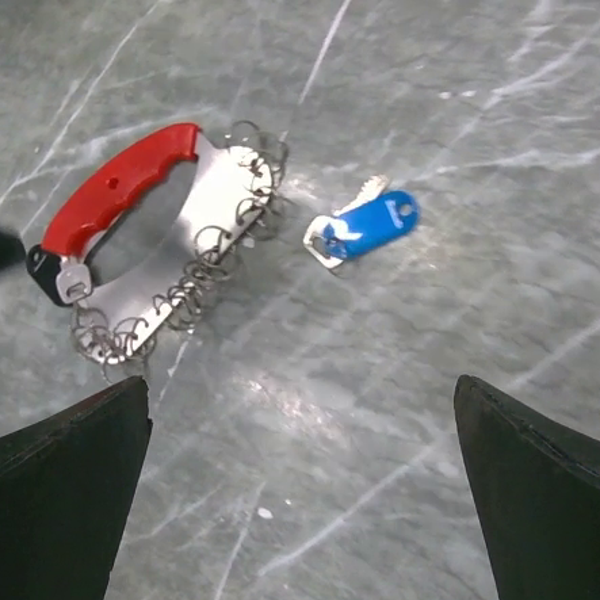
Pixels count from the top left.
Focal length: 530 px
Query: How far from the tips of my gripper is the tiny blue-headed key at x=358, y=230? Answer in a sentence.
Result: The gap between the jaw tips and the tiny blue-headed key at x=358, y=230 is about 12.9 cm.
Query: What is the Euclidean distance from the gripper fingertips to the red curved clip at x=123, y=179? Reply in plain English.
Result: Distance from the fingertips to the red curved clip at x=123, y=179: 21.3 cm.
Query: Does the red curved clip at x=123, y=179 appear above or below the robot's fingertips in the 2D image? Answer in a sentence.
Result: In the 2D image, the red curved clip at x=123, y=179 is above the robot's fingertips.
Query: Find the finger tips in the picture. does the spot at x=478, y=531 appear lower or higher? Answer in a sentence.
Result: The spot at x=478, y=531 is lower in the picture.
